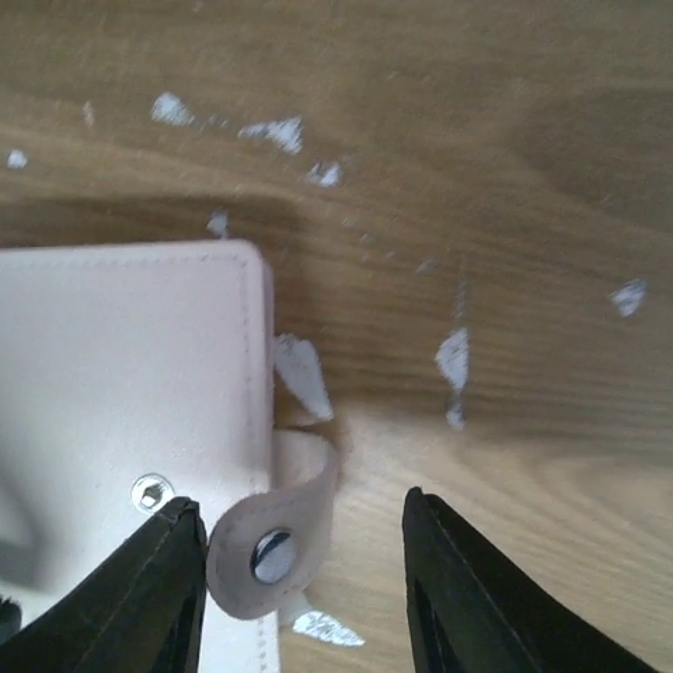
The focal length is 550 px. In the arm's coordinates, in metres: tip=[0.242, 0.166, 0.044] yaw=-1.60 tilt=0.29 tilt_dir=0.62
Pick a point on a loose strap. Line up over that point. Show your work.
Loose strap: pixel (288, 512)
Going straight down, the gripper lands at: (305, 527)
Offset right in the picture ≈ -0.003 m
Offset up in the picture ≈ 0.004 m
Picture right, in the arm's axes = (cos(yaw), sin(yaw)) = (cos(-1.60), sin(-1.60)) = (-0.029, -1.000)
Picture up, in the arm's axes = (-sin(yaw), cos(yaw)) = (1.000, -0.029)
Move = offset right × picture right + offset up × picture up = -0.003 × (-0.029, -1.000) + 0.004 × (1.000, -0.029) = (0.004, 0.003) m
Goal = tip + move = (0.242, 0.166) + (0.004, 0.003) = (0.246, 0.169) m
Distance to move = √(0.004² + 0.003²) = 0.005 m
Lined up to begin with (within 0.02 m)? 0.005 < 0.02, so yes
